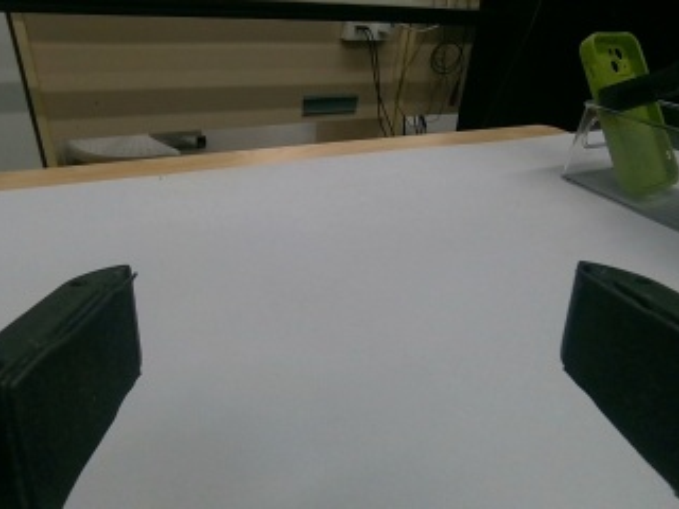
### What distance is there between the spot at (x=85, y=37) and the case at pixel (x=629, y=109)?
1.234 m

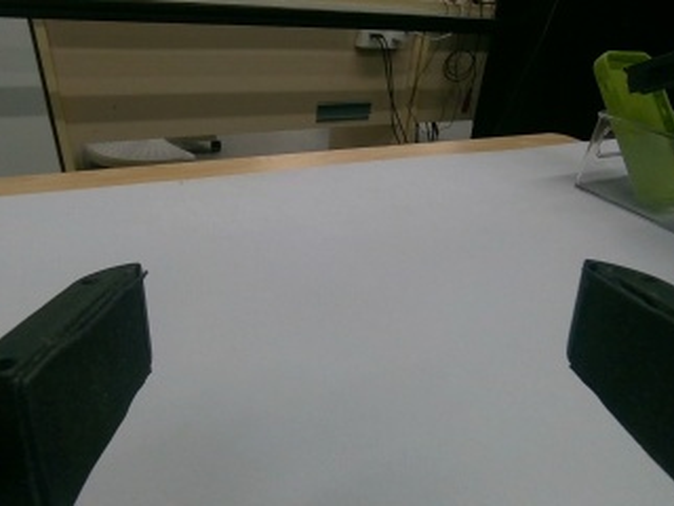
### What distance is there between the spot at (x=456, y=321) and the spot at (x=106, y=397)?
0.215 m

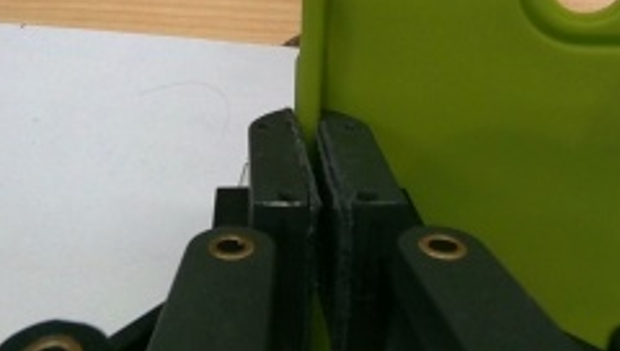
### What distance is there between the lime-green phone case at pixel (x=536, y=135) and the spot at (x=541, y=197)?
0.012 m

